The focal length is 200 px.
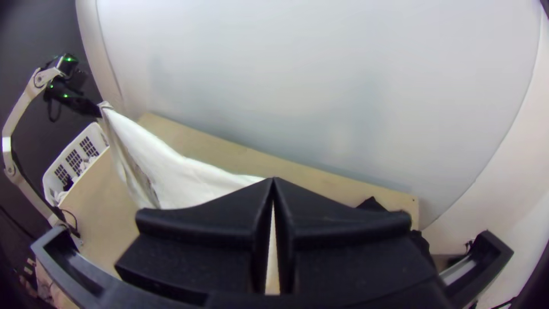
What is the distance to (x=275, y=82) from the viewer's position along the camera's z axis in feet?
1.728

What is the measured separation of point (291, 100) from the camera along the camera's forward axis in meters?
0.544

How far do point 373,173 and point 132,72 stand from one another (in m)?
1.151

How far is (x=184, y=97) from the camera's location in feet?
2.350

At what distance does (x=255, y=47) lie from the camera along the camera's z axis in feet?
1.572

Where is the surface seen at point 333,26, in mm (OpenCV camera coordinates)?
(129, -230, 375)

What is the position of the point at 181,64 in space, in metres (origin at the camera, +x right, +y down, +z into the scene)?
(-0.331, -0.235, 0.613)

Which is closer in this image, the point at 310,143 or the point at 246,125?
the point at 310,143

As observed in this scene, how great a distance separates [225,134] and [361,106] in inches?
20.07

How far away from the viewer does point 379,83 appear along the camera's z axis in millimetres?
415

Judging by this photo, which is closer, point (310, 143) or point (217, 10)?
point (217, 10)

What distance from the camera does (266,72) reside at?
1.702 ft

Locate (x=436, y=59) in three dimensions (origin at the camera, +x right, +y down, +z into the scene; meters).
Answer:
(0.368, -0.164, 0.311)

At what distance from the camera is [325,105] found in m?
0.515

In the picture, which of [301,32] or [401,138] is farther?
[401,138]

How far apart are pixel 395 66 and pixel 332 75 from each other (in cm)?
15.8

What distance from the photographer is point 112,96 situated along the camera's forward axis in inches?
41.12

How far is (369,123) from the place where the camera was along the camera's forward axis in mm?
492

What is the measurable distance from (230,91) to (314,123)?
28.1 cm

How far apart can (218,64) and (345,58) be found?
1.197 feet

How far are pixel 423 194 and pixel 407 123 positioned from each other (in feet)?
1.164
